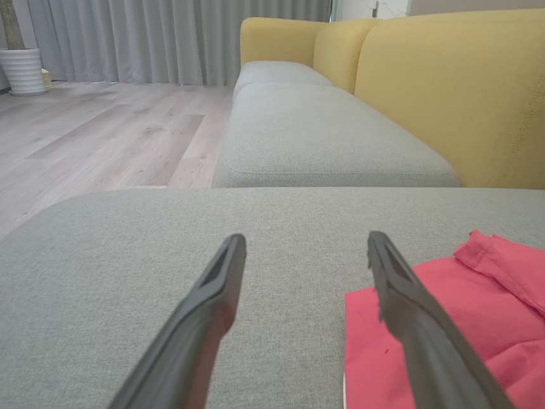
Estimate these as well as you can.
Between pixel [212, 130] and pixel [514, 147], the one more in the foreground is pixel [514, 147].
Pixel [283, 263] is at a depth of 312 millimetres.
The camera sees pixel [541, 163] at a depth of 594 millimetres.
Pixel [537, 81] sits 545 millimetres from the camera.
